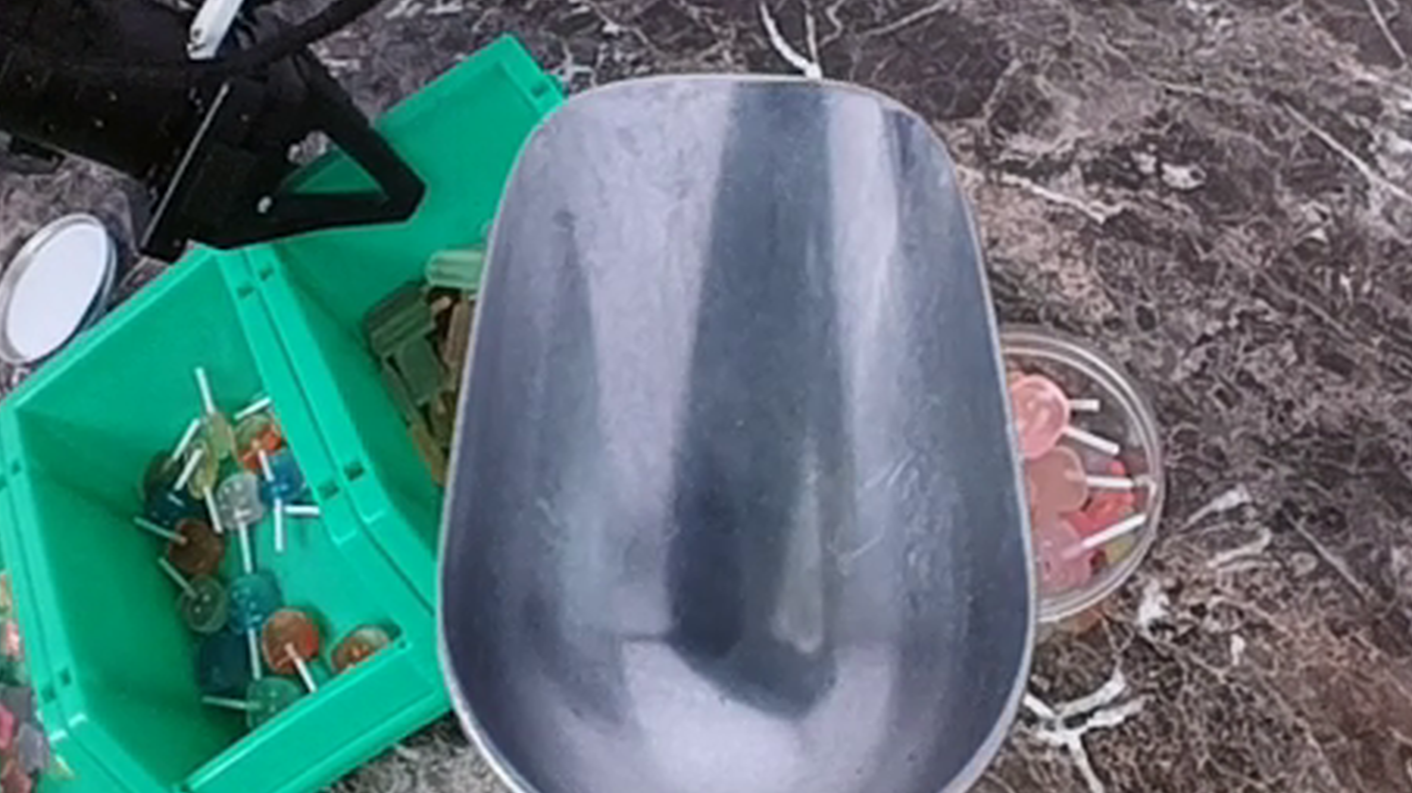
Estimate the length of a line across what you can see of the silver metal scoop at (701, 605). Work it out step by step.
Real size ≈ 5.4 cm
Edge pixels: (442, 605), (1032, 605)
Size in the image = 1032 − 442 = 590 px
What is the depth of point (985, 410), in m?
0.109
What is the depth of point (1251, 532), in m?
0.314
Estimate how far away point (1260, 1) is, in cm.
40.2
